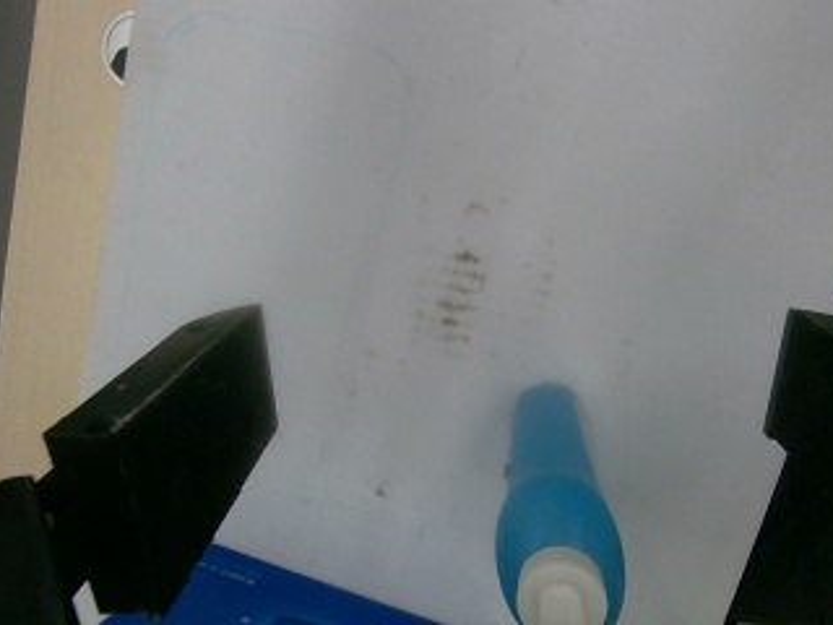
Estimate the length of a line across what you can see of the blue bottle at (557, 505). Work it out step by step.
Real size ≈ 4.1 cm
Opposite edges: (503, 505), (605, 505)
Apparent size = 605 - 503 = 102 px
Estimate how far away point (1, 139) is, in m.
1.187
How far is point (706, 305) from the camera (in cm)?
36.5
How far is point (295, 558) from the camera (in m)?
0.424
